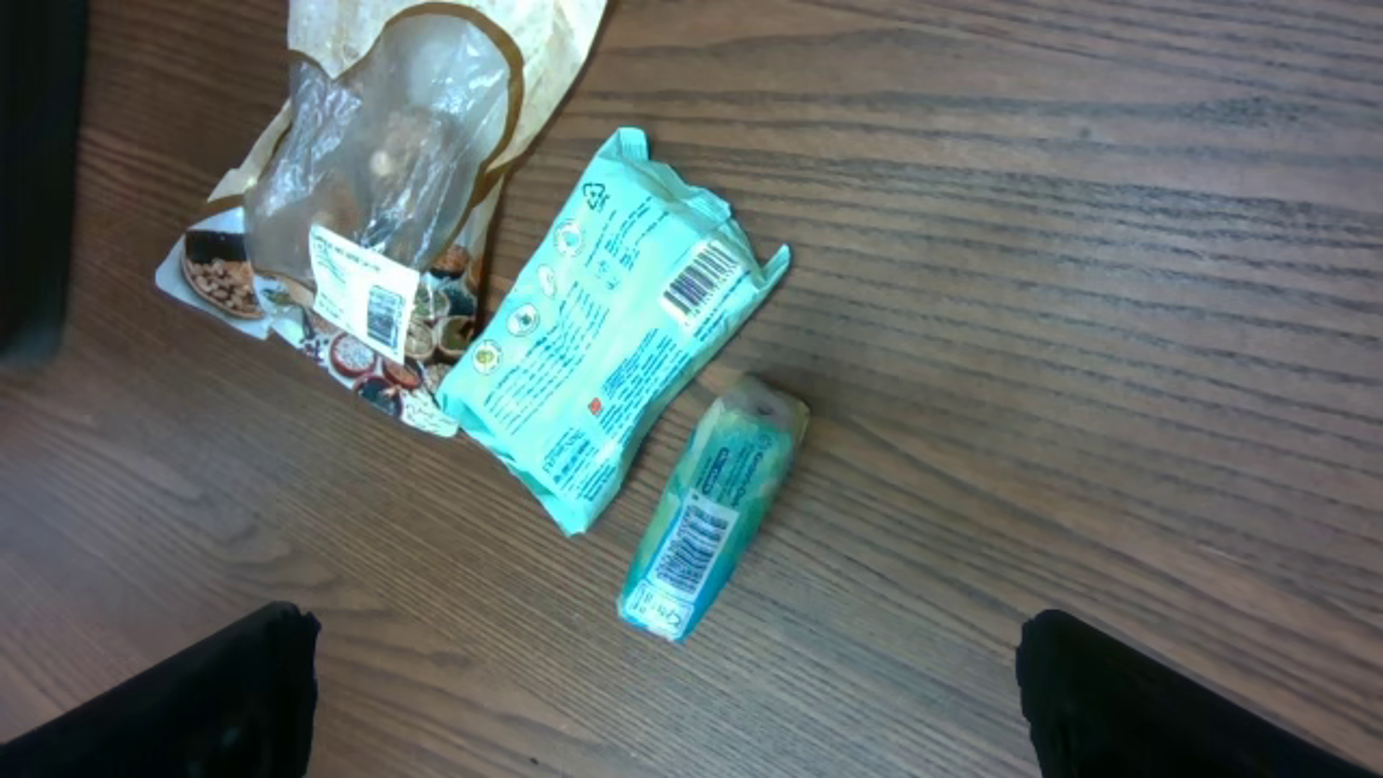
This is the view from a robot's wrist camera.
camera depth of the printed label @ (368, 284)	26.2 cm
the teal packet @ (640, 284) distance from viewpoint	23.0 cm
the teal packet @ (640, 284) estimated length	12.2 cm
